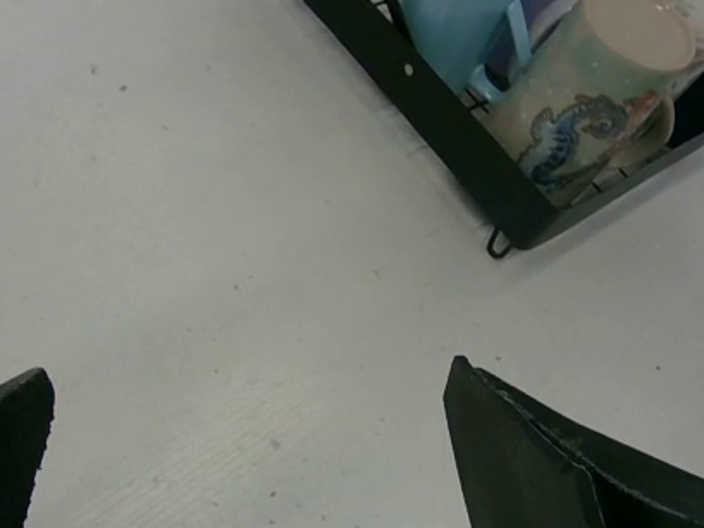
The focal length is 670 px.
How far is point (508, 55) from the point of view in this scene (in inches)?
20.92

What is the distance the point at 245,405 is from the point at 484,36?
1.026ft

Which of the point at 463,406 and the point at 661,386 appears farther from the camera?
the point at 661,386

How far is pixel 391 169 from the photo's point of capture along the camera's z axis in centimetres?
52.7

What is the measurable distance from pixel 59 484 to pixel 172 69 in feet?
1.046

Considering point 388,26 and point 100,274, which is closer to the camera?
point 100,274

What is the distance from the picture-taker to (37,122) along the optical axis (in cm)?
45.1

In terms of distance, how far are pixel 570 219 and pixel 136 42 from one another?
1.154ft

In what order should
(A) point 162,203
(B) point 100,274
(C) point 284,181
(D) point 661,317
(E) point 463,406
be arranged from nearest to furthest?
(E) point 463,406 < (B) point 100,274 < (A) point 162,203 < (C) point 284,181 < (D) point 661,317

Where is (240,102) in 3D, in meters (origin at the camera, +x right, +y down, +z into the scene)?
(-0.087, -0.124, 0.516)

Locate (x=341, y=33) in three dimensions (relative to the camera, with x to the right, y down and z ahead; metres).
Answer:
(-0.009, -0.184, 0.546)

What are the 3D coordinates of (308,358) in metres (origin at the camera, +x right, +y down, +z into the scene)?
(-0.028, 0.060, 0.424)

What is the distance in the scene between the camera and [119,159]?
45.7 centimetres

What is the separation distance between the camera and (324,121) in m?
0.531

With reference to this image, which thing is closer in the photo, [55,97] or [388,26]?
[55,97]

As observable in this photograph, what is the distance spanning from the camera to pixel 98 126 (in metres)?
0.465

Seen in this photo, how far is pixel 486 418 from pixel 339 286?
13.21 inches

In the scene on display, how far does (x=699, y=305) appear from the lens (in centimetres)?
55.4

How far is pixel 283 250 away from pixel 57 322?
0.508ft

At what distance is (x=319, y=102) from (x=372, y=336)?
8.01 inches

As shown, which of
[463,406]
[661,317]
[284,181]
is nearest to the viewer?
[463,406]

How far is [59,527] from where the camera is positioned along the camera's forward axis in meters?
0.330

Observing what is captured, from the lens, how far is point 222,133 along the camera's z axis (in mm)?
495
